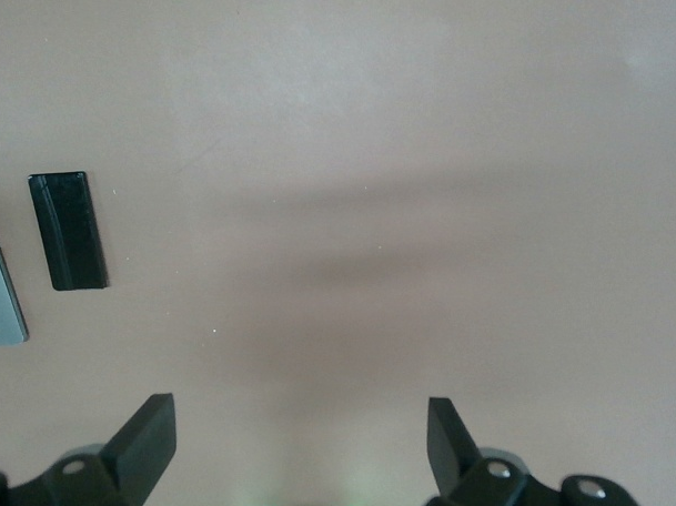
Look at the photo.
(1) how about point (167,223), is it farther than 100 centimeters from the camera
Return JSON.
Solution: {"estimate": false}
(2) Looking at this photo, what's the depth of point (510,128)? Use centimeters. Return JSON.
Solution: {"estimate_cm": 52.3}
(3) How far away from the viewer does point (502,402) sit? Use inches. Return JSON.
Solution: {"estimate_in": 24.9}
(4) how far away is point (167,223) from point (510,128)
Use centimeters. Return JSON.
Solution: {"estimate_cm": 45.1}
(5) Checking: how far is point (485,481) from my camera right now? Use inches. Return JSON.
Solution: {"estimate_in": 4.0}
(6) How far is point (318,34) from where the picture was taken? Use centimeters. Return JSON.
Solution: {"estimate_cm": 49.5}
